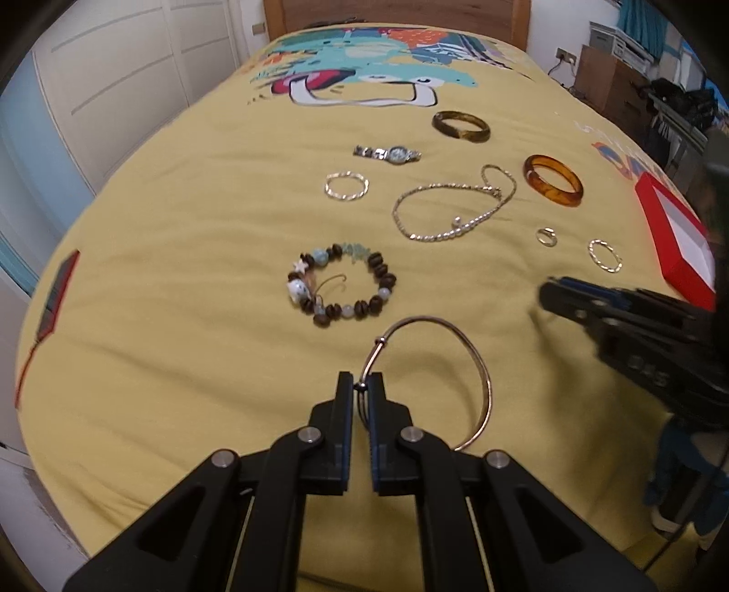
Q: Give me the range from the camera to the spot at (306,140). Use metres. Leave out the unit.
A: 0.286
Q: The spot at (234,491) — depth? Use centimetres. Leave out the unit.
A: 5.3
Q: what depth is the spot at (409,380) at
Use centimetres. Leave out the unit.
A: 15.3
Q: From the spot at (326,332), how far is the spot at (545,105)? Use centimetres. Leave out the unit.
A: 67.6
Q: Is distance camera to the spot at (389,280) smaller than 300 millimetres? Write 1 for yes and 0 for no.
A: 1
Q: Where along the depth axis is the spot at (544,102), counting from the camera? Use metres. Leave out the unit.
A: 0.416
